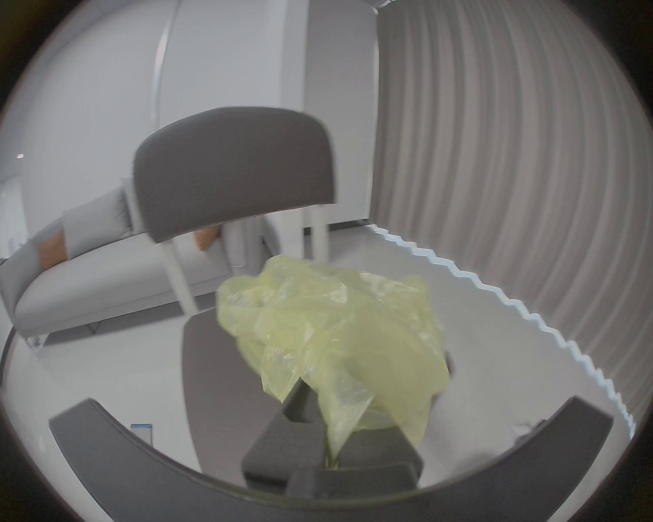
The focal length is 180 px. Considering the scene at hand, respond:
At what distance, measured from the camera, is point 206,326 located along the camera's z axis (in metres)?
0.279

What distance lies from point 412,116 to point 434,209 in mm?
887

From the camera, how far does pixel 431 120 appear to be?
1085 mm

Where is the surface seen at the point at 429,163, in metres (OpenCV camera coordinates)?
(0.863, -0.838, 1.256)

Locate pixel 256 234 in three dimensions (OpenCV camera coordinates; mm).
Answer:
(-334, -131, 801)

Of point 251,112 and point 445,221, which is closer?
point 251,112

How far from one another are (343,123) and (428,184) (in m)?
0.981

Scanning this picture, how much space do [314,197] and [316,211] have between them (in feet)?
0.200

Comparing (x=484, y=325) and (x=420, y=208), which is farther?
(x=420, y=208)

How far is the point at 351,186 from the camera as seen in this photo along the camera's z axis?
1.783 m

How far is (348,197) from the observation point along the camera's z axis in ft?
5.975

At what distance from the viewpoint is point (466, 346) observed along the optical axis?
26.62 inches

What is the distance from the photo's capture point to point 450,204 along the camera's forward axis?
1188 millimetres

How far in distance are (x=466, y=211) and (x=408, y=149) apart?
0.772m

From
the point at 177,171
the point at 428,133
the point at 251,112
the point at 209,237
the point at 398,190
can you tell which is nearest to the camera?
the point at 177,171

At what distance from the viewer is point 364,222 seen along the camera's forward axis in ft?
6.845

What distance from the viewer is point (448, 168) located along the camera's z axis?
113.9cm

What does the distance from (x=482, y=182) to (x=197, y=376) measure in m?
1.672

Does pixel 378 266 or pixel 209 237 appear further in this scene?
pixel 378 266

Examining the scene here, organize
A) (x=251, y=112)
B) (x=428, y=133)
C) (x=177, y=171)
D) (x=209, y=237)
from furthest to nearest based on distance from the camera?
(x=428, y=133) > (x=209, y=237) > (x=251, y=112) > (x=177, y=171)

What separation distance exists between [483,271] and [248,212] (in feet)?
5.056

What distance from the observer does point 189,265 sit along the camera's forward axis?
0.676 m

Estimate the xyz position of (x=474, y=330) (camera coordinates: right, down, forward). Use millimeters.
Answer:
(794, 372, 747)
